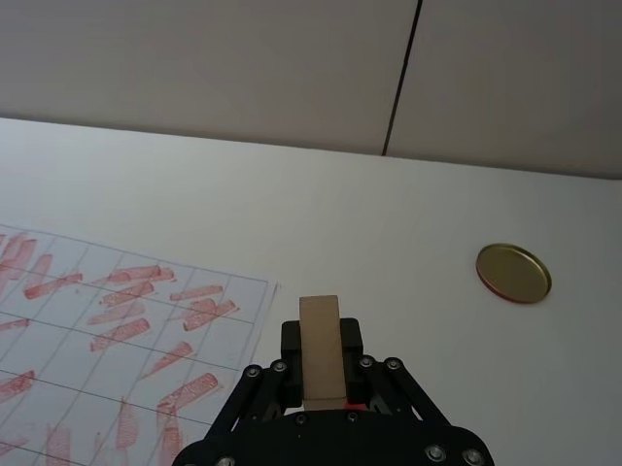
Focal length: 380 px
the stamp at <321, 350> depth estimate (inches): 6
point <475, 102> z distance from camera (inches): 16
closer: point <449, 159> or point <550, 50>: point <550, 50>
point <384, 34> depth value (inches): 15
which nearer point <313, 125> or point <93, 204>: point <93, 204>
point <485, 261> distance to camera (inches): 14
